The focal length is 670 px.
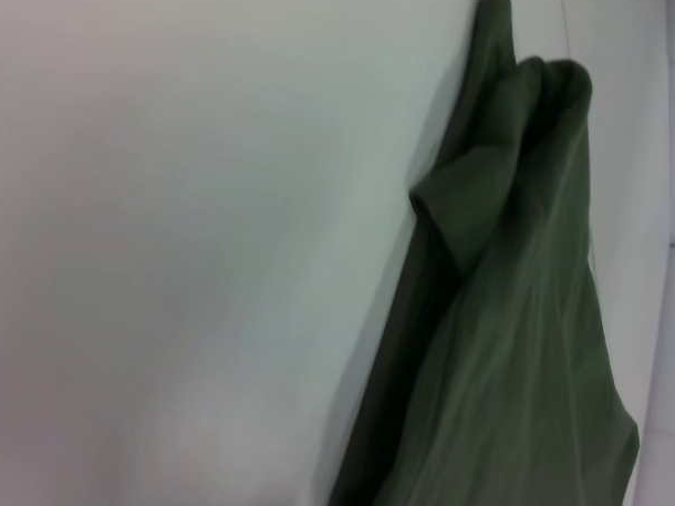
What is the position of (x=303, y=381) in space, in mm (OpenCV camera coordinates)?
(-9, 35, 182)

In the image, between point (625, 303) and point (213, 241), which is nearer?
point (213, 241)

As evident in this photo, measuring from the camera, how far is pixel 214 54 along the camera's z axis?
0.478ft

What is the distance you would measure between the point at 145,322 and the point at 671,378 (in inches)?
43.49

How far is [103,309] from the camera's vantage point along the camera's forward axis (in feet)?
0.400

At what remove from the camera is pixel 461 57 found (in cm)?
28.0

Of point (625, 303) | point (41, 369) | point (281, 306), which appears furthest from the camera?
point (625, 303)

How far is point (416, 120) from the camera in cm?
24.3

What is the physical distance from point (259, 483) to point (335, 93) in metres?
0.106

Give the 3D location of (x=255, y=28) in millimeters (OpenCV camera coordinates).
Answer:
(-19, -52, 157)

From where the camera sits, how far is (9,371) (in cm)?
10.6

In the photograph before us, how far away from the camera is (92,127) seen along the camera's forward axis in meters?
0.118

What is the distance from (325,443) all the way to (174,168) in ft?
0.319

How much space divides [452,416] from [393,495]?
0.037 metres

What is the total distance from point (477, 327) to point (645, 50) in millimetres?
686

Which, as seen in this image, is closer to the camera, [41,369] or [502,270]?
[41,369]

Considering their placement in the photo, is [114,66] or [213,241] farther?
[213,241]

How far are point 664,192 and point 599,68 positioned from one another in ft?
2.101

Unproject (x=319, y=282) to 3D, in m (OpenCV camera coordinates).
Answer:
(-0.005, 0.008, 0.187)

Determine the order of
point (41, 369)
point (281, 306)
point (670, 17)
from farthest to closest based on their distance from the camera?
1. point (670, 17)
2. point (281, 306)
3. point (41, 369)

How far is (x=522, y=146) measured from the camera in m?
0.294

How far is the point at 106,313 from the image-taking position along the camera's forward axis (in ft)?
0.402

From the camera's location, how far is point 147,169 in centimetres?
13.0
